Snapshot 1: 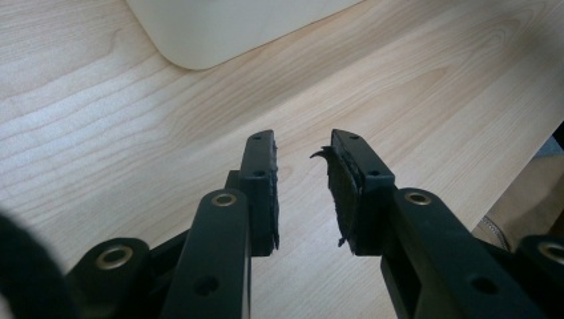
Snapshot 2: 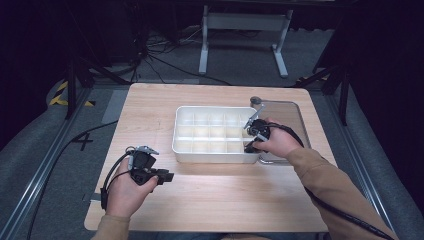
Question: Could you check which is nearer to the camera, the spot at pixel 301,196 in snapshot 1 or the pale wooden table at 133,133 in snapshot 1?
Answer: pale wooden table at 133,133 in snapshot 1

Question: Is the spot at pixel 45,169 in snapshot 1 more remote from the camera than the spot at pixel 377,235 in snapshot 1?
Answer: Yes

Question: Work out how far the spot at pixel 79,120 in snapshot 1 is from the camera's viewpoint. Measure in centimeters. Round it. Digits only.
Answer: 16

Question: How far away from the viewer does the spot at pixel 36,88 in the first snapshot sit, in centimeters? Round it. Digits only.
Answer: 16

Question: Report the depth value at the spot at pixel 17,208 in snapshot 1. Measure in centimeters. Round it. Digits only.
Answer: 14

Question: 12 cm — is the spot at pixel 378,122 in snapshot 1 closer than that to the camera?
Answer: No

